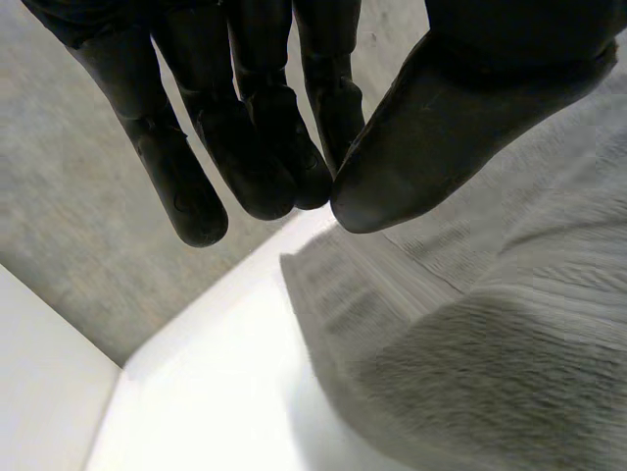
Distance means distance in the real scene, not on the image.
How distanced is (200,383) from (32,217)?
36.5 centimetres

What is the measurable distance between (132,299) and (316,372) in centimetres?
41.6

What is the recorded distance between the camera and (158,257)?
1.970 ft

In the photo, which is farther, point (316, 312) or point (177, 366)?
point (177, 366)

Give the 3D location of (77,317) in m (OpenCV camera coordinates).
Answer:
(-0.358, 0.119, 0.578)

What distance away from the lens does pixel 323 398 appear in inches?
10.68

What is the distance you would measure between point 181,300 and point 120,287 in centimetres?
9.3

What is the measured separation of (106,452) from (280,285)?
25.1cm

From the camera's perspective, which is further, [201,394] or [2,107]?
[2,107]

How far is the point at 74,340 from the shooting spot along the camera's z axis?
0.549 metres

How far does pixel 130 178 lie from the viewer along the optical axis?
570 millimetres

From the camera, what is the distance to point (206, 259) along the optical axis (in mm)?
623

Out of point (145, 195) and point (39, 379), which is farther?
point (145, 195)

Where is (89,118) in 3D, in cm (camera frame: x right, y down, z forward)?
(-31.9, -17.1, 54.2)

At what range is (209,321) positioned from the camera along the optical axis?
51.6 centimetres

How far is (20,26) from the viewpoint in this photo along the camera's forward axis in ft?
1.641

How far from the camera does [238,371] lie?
36.7 centimetres

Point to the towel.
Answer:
[470,373]
